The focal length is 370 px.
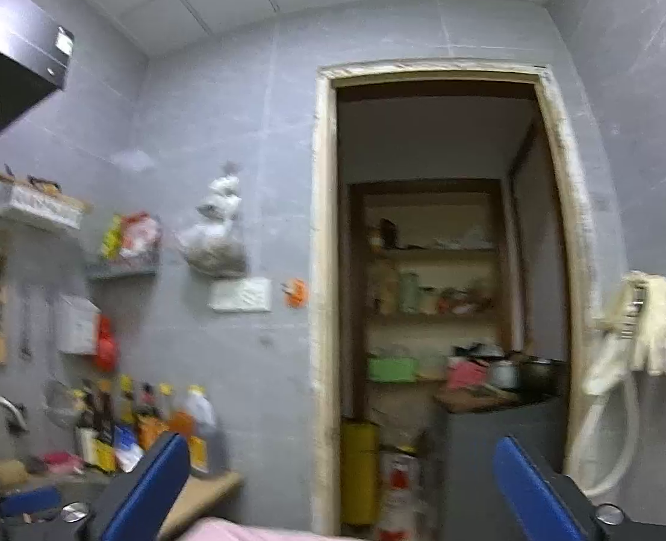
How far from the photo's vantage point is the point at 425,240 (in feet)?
7.425

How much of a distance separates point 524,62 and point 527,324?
4.467ft

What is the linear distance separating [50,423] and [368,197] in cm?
210.2

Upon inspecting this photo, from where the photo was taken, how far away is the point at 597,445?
70.2cm

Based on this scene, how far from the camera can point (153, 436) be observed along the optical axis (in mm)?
917

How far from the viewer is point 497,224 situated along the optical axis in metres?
2.051

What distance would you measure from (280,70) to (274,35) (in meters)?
0.205

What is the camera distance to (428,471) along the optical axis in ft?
5.033

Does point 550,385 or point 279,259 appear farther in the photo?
point 550,385

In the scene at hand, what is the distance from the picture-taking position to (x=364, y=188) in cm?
230.1

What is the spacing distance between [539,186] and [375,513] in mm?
1851

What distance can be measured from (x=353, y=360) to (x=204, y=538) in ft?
5.235

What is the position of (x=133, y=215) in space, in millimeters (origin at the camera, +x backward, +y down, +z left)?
(-1130, -210, 677)

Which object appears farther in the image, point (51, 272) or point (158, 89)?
point (158, 89)

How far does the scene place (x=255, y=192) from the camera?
104.9cm

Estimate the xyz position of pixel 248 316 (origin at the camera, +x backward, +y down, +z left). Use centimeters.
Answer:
(-98.2, 12.1, 22.9)

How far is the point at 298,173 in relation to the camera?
103.2 cm

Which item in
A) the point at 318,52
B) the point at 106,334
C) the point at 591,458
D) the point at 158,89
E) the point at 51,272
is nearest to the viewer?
the point at 591,458

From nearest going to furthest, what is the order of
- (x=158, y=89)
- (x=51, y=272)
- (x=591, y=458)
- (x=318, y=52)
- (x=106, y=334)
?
(x=591, y=458), (x=51, y=272), (x=106, y=334), (x=318, y=52), (x=158, y=89)

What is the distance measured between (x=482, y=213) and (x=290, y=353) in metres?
1.734

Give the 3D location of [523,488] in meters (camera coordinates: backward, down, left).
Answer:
(-0.084, 0.061, -0.056)

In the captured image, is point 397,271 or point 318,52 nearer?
point 318,52

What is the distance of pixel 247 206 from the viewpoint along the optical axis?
1045mm
